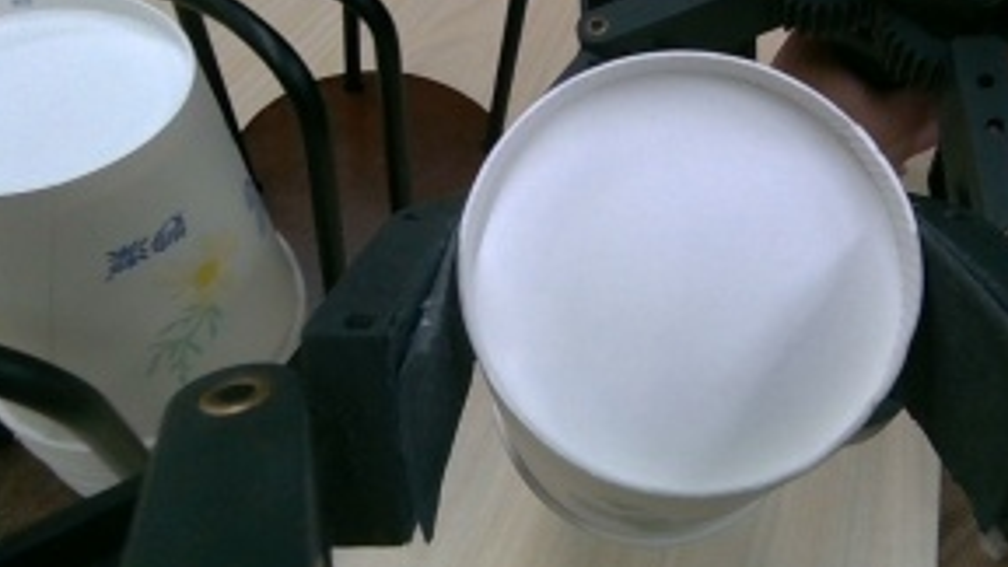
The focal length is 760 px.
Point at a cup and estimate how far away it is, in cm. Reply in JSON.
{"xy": [691, 250], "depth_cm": 8.6}
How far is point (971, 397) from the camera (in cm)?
7.9
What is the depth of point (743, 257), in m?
0.09
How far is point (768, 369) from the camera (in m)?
0.08
